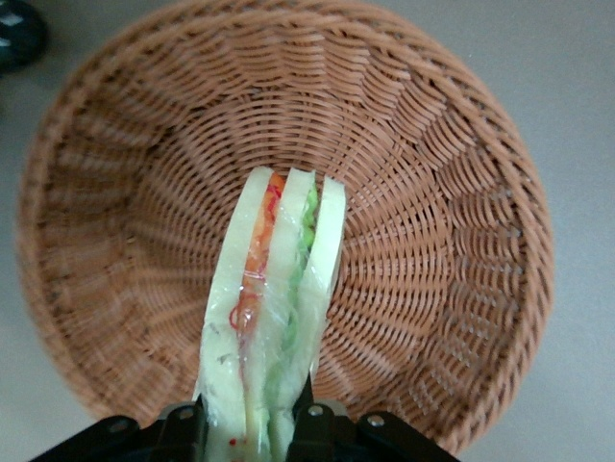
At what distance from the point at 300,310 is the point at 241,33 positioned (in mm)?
133

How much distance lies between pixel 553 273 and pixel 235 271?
0.15 m

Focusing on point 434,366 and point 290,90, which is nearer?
point 290,90

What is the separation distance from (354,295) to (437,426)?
0.294 ft

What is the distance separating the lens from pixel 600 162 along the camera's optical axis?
0.22 m

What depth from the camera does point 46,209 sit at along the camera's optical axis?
207 millimetres

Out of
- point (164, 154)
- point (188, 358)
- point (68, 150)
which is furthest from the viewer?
point (188, 358)

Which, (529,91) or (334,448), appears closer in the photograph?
(334,448)

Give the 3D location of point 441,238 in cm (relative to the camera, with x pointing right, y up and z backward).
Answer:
(8.0, -0.1, -22.6)

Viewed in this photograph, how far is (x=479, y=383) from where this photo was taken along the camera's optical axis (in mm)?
207

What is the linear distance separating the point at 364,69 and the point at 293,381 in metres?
0.15

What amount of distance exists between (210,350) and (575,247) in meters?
0.23

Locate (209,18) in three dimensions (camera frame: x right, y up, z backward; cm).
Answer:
(-4.6, 9.9, -17.0)

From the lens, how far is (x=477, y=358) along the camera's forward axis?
212mm

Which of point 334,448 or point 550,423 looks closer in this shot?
point 334,448

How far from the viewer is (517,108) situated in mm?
216

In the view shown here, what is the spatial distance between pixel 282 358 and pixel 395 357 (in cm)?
13.6

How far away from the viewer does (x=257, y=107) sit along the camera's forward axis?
0.22 metres

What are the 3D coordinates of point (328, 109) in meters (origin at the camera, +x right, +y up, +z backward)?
(0.010, 0.073, -0.214)

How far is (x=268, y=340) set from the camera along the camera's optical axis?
0.442ft

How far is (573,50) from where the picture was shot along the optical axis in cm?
20.6

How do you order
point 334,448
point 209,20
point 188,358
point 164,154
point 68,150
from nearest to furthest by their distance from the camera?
1. point 334,448
2. point 209,20
3. point 68,150
4. point 164,154
5. point 188,358

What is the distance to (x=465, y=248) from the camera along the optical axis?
219 mm
